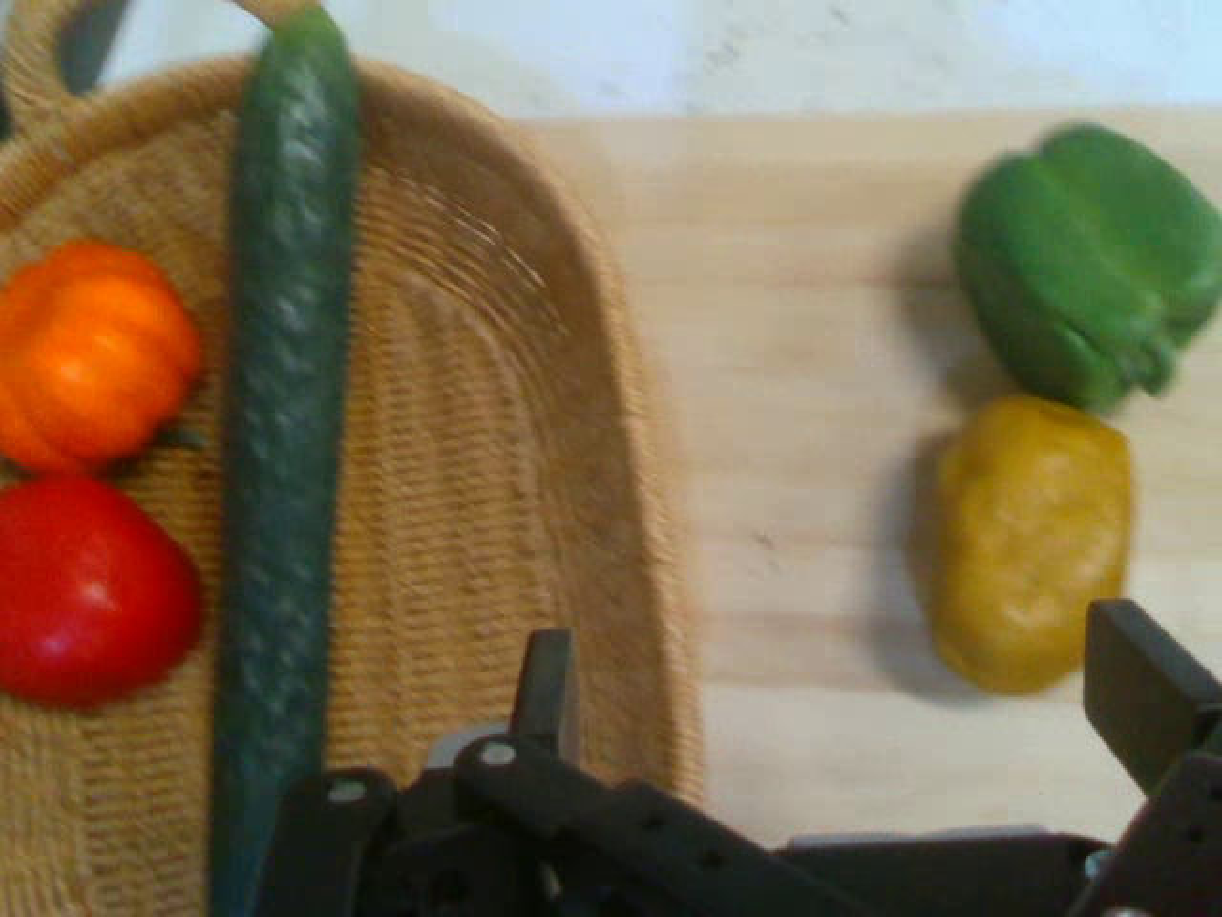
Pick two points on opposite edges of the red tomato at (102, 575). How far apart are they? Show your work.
Actual size ~ 6.9 cm
Edge pixels: (102, 482), (102, 703)
Apparent size = 703 - 482 = 221 px
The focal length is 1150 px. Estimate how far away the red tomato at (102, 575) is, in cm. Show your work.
Distance = focal length * actual size / apparent size = 1150 * 6.9 / 221 = 35.9 cm
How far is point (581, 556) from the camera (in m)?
0.377
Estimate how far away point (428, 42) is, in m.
0.467
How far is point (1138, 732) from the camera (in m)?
0.155
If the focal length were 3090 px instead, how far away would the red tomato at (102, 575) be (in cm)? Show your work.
Distance = focal length * actual size / apparent size = 3090 * 6.9 / 221 = 96.5 cm
